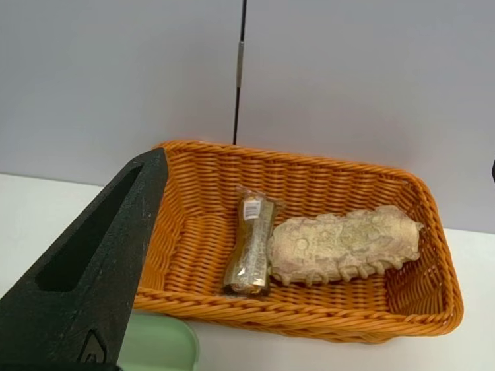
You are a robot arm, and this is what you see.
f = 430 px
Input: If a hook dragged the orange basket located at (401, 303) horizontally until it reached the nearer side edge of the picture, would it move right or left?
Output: right
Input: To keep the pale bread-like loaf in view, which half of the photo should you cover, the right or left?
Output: left
